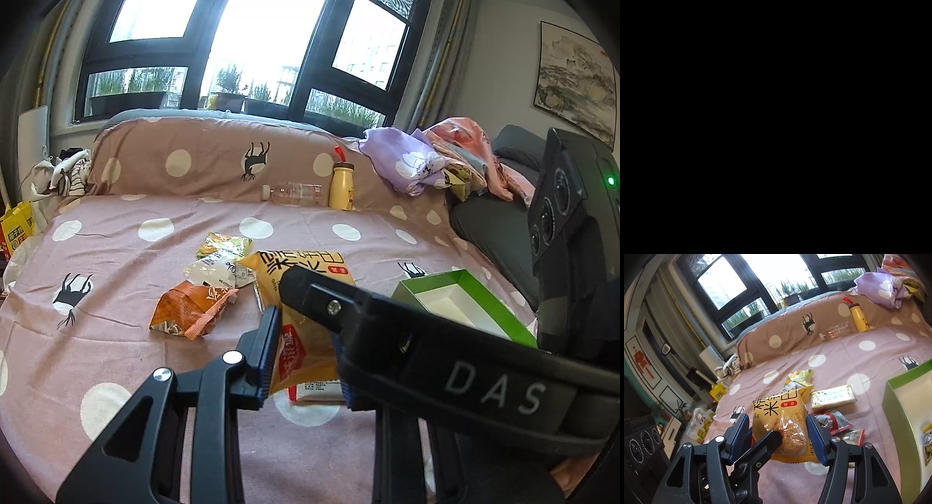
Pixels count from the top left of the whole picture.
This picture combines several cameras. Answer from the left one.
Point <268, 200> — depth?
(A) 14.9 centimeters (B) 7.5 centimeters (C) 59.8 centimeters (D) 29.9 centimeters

(C)

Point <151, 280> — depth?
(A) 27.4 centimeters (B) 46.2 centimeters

(A)

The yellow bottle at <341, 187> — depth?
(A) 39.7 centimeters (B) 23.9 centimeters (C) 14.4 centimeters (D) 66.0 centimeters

(D)

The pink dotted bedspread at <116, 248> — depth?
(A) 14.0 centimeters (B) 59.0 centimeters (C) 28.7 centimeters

(C)

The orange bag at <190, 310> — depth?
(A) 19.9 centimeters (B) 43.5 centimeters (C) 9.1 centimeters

(A)

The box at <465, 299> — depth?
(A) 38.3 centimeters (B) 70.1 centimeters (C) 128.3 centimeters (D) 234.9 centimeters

(A)

